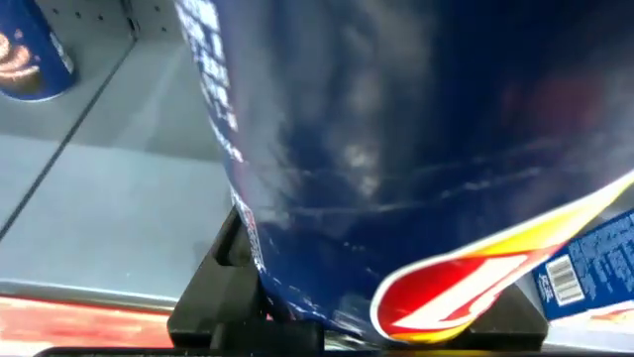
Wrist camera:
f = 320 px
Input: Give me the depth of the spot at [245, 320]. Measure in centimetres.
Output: 7.0cm
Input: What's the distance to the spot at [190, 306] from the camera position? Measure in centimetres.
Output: 7.3cm
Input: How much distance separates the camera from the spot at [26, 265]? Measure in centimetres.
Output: 24.4cm
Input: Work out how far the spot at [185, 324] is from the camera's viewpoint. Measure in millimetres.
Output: 70mm
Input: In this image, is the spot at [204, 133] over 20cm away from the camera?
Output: yes
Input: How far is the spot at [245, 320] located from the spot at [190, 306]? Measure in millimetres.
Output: 14mm
